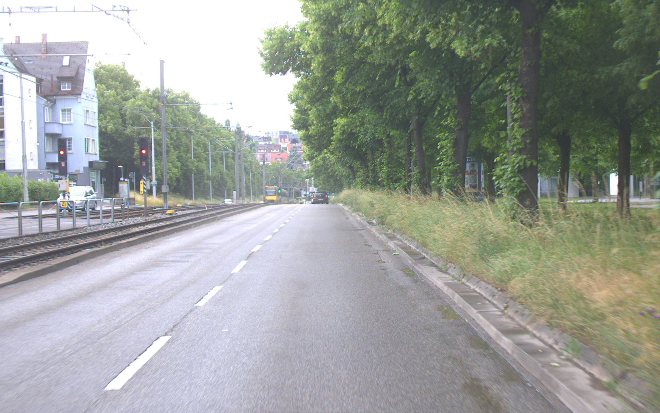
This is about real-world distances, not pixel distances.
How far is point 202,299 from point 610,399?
8.64 metres

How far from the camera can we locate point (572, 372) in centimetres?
858

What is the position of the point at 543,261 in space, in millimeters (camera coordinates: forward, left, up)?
(12900, -2367, -642)

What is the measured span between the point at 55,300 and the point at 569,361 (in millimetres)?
8261

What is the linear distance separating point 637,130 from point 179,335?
30.2 meters

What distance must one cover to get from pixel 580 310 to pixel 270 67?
1187 inches

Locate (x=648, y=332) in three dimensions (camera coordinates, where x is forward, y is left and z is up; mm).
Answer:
(7390, -2010, -812)

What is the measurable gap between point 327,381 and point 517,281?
4.62 m

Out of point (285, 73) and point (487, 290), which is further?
point (285, 73)

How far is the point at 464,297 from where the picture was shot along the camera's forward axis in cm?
1447

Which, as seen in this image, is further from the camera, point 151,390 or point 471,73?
point 471,73

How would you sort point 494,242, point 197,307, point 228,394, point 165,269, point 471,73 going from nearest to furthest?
point 228,394 → point 197,307 → point 494,242 → point 165,269 → point 471,73

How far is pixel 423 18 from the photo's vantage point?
18353 millimetres

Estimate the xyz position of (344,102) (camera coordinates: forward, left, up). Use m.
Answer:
(43.17, -0.63, 3.63)

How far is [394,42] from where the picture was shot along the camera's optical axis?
27.0 meters

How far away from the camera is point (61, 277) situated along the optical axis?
19.8 m

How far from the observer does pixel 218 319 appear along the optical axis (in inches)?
515

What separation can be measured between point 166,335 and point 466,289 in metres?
4.97

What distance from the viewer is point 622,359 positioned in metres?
7.86

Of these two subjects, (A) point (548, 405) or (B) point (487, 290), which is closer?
(A) point (548, 405)

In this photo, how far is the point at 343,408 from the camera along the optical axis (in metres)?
7.76

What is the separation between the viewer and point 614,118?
38.7 meters

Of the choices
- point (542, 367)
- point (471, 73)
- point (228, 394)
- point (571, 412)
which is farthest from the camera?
point (471, 73)
